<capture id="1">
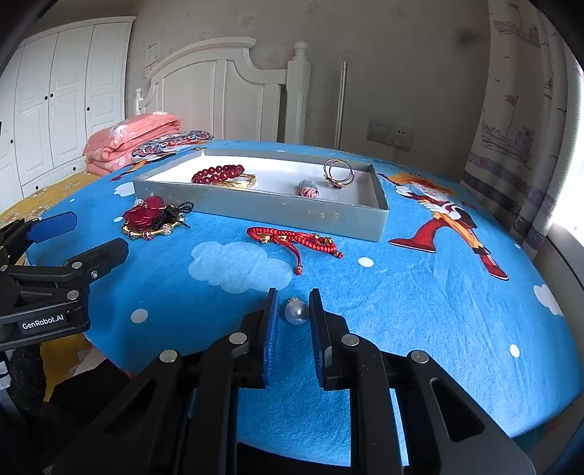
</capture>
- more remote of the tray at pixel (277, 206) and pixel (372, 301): The tray at pixel (277, 206).
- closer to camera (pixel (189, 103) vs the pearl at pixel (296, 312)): The pearl at pixel (296, 312).
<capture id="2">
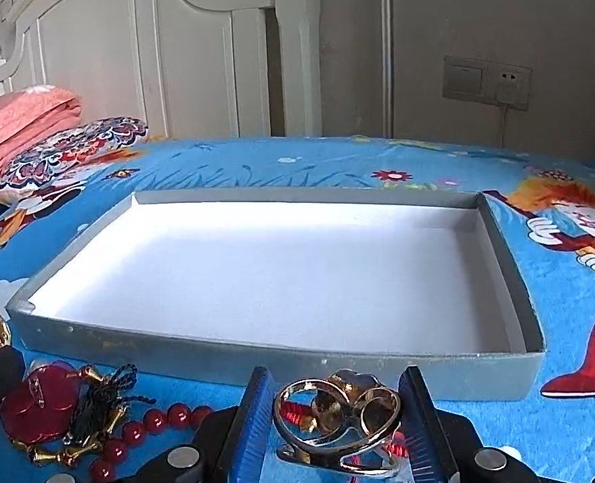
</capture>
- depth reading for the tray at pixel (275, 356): 7 in.
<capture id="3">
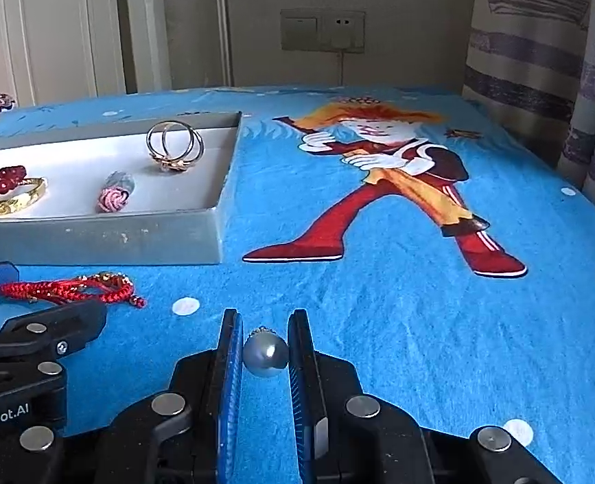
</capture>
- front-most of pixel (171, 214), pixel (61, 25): Pixel (171, 214).
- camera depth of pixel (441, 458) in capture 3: 3 in.
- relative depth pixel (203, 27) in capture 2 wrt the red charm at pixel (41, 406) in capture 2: 29 in.
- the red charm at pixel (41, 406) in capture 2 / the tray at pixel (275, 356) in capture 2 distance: 5 in.
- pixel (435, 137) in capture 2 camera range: 33 in.
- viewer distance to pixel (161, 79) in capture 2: 40 in.
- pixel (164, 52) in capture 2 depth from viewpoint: 39 in.
